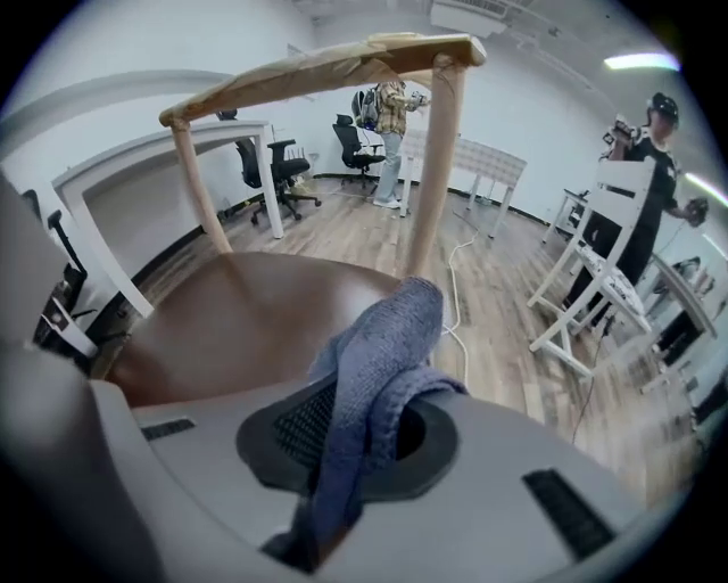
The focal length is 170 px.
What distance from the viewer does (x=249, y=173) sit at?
111.1cm

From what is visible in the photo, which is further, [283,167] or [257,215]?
[257,215]

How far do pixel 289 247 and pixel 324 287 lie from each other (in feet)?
3.197

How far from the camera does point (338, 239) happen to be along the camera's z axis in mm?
1135

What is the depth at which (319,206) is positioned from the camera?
1640 mm

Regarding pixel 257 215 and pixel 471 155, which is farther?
pixel 257 215

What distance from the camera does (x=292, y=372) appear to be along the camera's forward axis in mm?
134

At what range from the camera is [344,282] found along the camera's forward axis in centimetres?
21.5

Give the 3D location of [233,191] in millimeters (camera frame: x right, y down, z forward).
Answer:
(-1327, -1082, 1488)

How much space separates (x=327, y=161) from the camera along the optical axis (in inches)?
105.84

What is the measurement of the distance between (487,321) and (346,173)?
126.47 inches

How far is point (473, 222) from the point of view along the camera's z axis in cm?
155.6

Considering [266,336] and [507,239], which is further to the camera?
[507,239]

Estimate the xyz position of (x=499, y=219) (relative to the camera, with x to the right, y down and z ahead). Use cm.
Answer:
(129.3, -64.6, 120.9)

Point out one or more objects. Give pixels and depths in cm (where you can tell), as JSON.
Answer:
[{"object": "seat", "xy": [239, 319], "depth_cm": 17.1}, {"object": "cloth", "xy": [381, 353]}]

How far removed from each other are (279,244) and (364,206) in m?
0.986

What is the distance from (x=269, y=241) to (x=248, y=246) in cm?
15.1

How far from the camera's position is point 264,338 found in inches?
6.16
